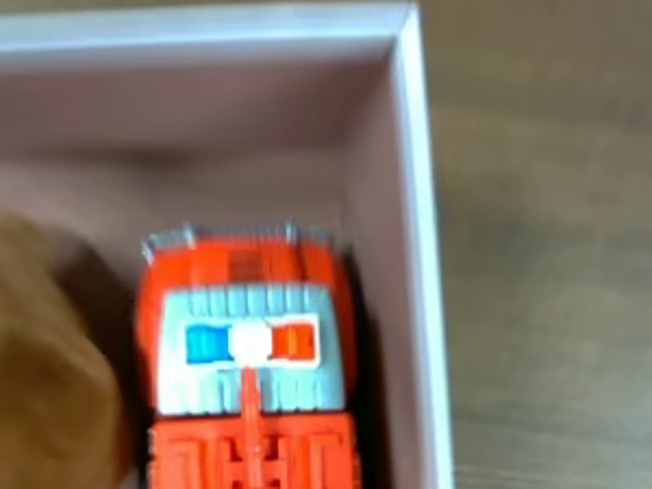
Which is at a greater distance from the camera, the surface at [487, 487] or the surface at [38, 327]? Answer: the surface at [487, 487]
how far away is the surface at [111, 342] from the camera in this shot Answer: 21.2 centimetres
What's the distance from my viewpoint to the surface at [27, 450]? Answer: 13.3 centimetres
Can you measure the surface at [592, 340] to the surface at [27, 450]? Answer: 17.8 centimetres
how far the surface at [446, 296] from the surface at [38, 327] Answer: 13.6 centimetres
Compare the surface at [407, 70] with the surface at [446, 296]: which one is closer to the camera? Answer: the surface at [407, 70]
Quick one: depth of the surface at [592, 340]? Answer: 23.8 centimetres
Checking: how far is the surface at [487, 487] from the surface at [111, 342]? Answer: 12.6 centimetres
